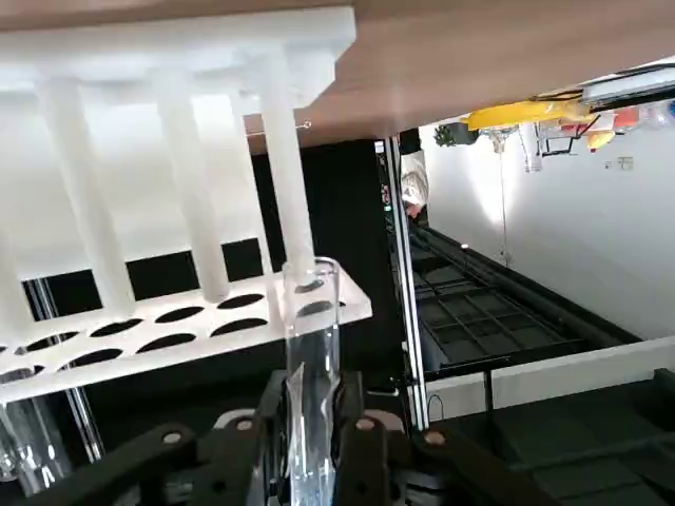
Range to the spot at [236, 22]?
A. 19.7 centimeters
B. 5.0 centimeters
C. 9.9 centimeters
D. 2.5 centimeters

C. 9.9 centimeters

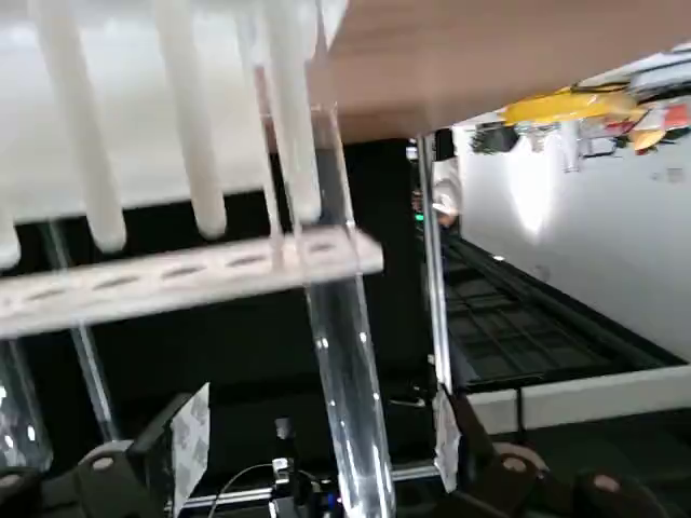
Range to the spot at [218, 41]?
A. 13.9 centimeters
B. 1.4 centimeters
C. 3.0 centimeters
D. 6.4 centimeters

A. 13.9 centimeters

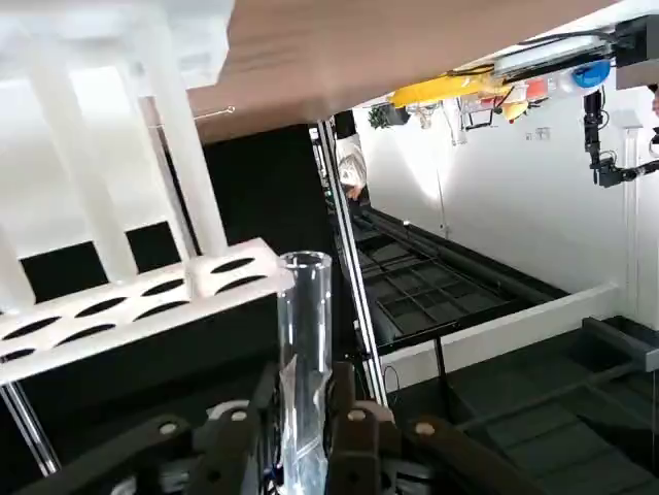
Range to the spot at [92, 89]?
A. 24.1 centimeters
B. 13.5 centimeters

B. 13.5 centimeters

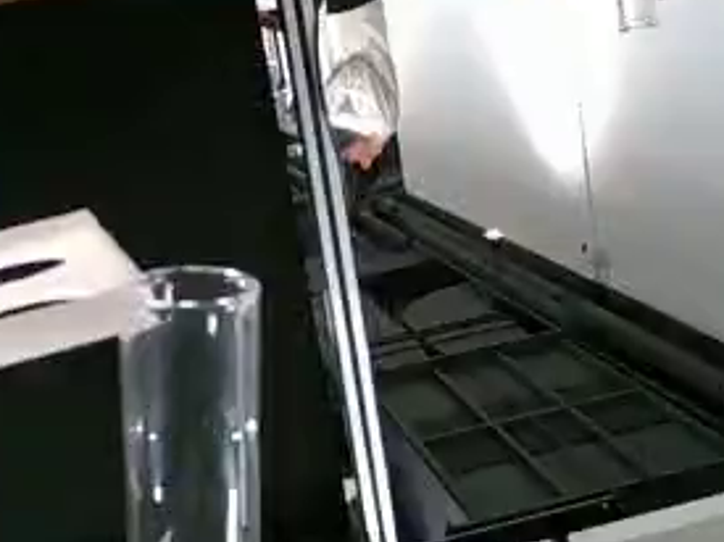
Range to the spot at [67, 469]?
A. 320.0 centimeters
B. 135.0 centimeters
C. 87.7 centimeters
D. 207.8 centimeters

B. 135.0 centimeters

